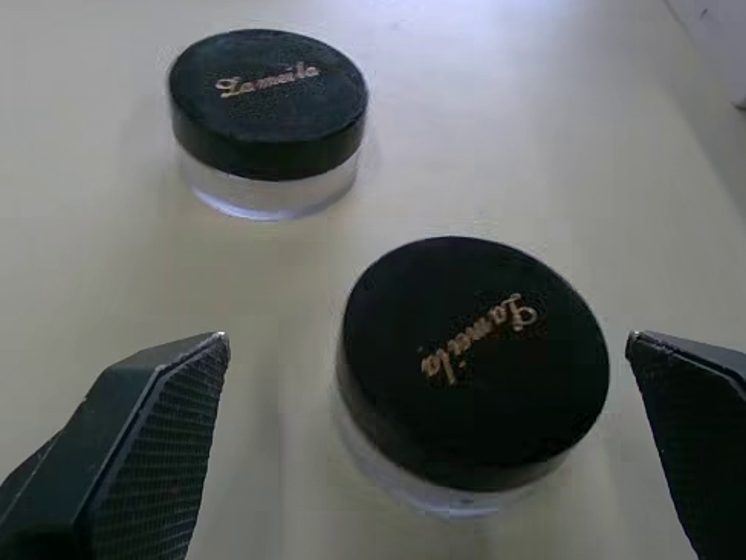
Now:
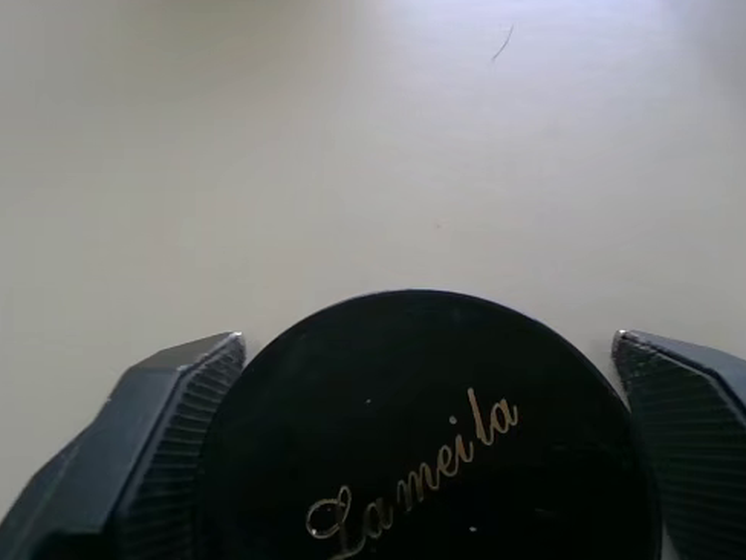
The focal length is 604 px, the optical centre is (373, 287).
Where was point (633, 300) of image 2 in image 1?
[410, 93]
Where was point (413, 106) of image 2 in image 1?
out of view
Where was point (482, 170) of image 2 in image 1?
[350, 32]
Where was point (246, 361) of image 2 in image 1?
on the gripper
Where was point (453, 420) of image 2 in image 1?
moved
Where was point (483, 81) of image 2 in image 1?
out of view
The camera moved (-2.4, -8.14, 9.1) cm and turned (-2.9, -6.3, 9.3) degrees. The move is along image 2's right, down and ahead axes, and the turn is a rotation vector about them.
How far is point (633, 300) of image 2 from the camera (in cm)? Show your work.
Same point in image 1: (410, 93)
Lens distortion: small
With the camera's turn undone = (410, 93) rotated by (2.9, 6.3, -9.3) degrees = (443, 48)
Shift in y = 48 - 300 = -252 px
Pixels from centre = 48 - 287 = -239 px
Depth = (focal length × move down - pixels from centre × move ahead) / shift = (604 × (-8.14) - (-239) × 9.1) / (-252) = (-4916.56 - (-2174.9)) / (-252) = -2741.66 / (-252) = 10.9 cm
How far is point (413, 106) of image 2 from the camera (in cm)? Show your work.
Same point in image 1: out of view, so can't triangulate
Depth ≈ 14.6 cm
